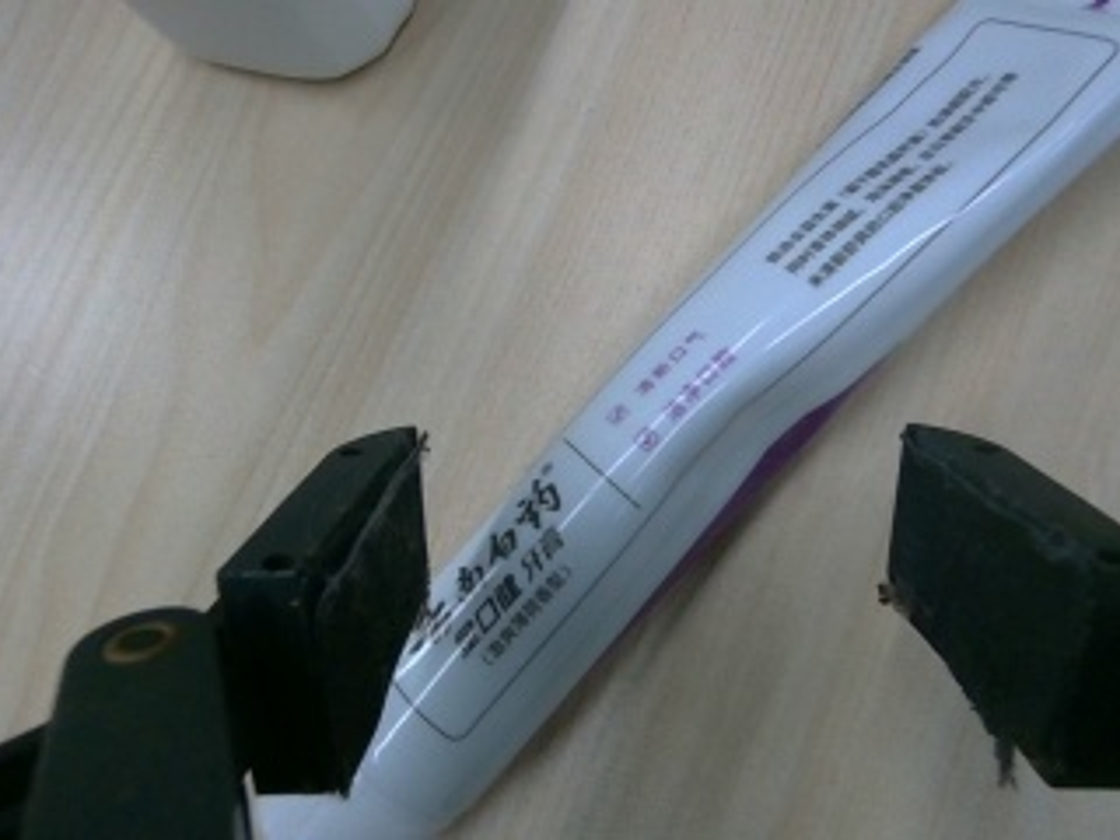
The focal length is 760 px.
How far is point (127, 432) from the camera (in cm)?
16.8
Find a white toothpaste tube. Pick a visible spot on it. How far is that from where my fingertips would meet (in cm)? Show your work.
Where the fingertips would meet: at (667, 470), depth ≈ 11.4 cm
White toothpaste tube: at (1027, 78), depth ≈ 12.2 cm
Ahead = object depth − fingertip depth = 12.2 − 11.4 = 0.8 cm
Right of the fingertips ≈ 5.9 cm
Down from the fingertips ≈ -6.3 cm
Total distance = √(ahead² + right² + down²) = √(0.8² + 5.9² + (-6.3)²) = 8.7 cm
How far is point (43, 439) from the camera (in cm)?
17.2
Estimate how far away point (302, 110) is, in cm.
17.6
